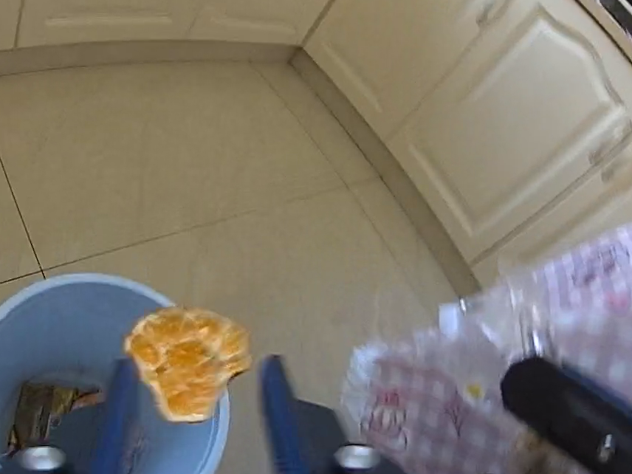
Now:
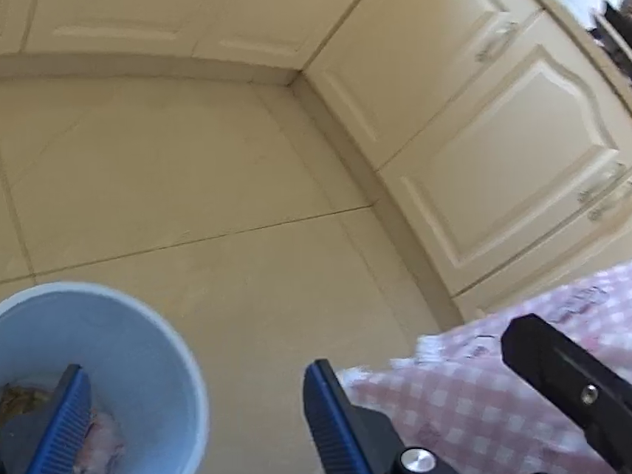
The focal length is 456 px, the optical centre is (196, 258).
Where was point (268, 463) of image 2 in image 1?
hidden
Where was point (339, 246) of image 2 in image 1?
[351, 220]
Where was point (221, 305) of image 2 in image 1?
[236, 287]
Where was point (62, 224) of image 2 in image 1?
[68, 217]
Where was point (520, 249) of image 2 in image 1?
[534, 212]
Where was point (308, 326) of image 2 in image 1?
[325, 303]
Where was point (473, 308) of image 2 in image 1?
[491, 276]
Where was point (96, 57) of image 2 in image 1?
[91, 47]
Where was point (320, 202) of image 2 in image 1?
[329, 177]
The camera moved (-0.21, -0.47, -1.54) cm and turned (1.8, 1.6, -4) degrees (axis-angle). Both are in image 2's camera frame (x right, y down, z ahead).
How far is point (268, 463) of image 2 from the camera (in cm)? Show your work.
Match in image 1: hidden, so can't triangulate
Estimated depth ≈ 71.9 cm
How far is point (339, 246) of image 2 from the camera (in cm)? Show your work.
Match in image 1: (351, 220)
Lens distortion: too large to triangulate
Estimated depth ≈ 109.4 cm
